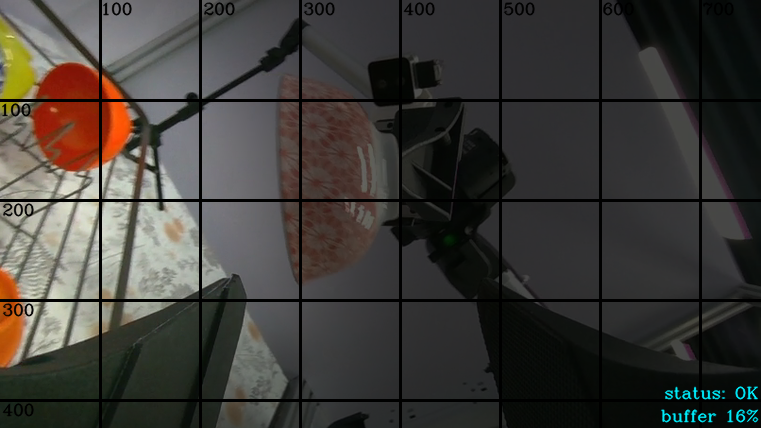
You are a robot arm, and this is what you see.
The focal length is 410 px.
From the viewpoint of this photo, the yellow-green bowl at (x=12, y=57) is 34.0cm away.
